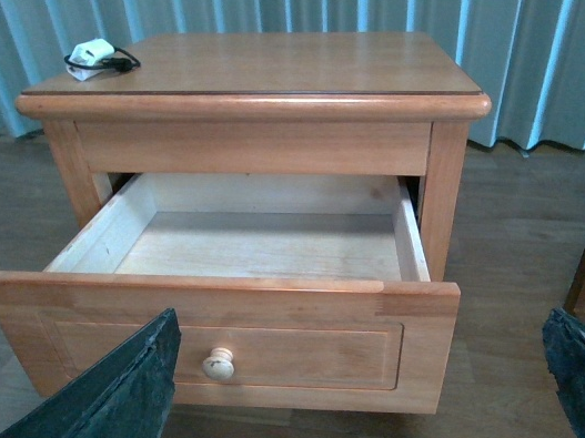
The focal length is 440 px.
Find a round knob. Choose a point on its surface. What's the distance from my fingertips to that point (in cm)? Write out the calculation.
Where the fingertips would meet: at (352, 319), depth ~ 10.0 cm
Round knob: at (219, 369), depth ~ 34.4 cm
Forward = object depth - fingertip depth = 34.4 - 10.0 = 24.4 cm
Right of the fingertips ~ -8.5 cm
Down from the fingertips ~ 9.4 cm
Distance = sqrt(forward**2 + right**2 + down**2) = sqrt(24.4**2 + (-8.5)**2 + 9.4**2) = 27.5 cm
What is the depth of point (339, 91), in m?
0.429
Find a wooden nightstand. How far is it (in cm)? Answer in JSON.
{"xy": [263, 220], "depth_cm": 60.3}
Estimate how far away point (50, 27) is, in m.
1.431
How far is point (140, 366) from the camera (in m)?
0.081
